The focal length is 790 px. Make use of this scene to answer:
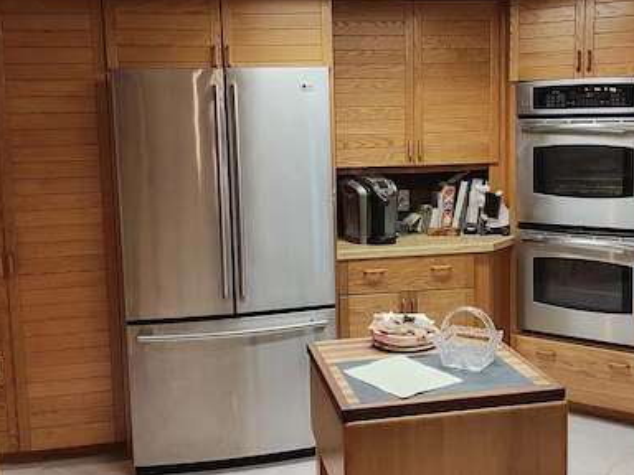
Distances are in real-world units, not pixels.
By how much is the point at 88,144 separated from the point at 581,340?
2.58 metres

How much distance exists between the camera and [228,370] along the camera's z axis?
3.63 meters

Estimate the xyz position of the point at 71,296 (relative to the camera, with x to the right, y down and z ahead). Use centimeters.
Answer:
(-112, 27, 371)

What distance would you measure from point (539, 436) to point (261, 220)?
183 centimetres

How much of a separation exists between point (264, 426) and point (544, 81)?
2.17 metres

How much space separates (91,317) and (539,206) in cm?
226

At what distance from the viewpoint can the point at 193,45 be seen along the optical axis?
3.54 metres

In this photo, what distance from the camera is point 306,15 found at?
3583 mm

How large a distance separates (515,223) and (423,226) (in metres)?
0.52

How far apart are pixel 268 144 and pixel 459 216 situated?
1.32m

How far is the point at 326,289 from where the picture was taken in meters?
3.67

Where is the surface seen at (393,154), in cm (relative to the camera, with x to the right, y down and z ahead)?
(42, -45, 422)

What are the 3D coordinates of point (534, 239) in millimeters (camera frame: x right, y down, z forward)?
(1129, 13, 4047)

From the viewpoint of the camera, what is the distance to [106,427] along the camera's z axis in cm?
384

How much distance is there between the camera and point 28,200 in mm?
3617

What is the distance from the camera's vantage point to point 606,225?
12.4 feet

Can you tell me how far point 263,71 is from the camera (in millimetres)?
3456

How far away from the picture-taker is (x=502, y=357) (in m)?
2.35
